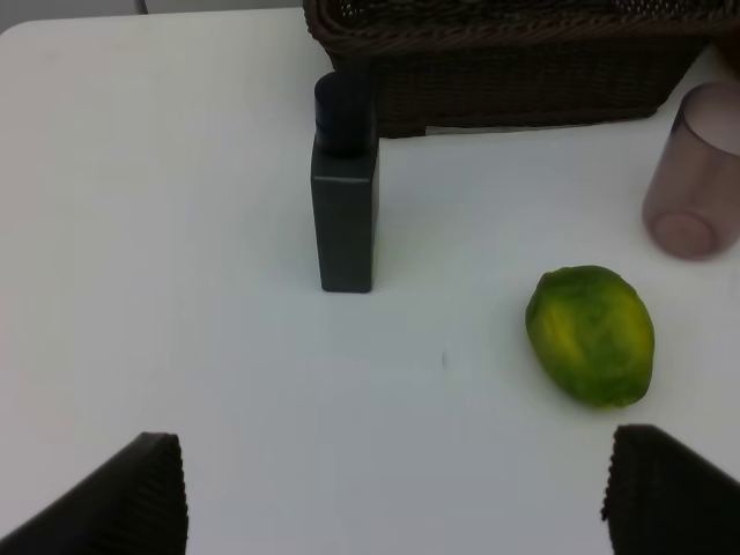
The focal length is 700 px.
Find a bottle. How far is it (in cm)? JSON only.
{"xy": [346, 197], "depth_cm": 37.2}
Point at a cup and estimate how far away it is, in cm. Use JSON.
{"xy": [693, 185], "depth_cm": 42.3}
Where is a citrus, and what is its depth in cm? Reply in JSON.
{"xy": [590, 335], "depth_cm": 37.9}
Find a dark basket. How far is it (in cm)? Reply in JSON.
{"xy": [509, 58], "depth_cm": 48.1}
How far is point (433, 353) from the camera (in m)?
0.428
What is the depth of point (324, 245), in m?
0.413
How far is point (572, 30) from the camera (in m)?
0.452
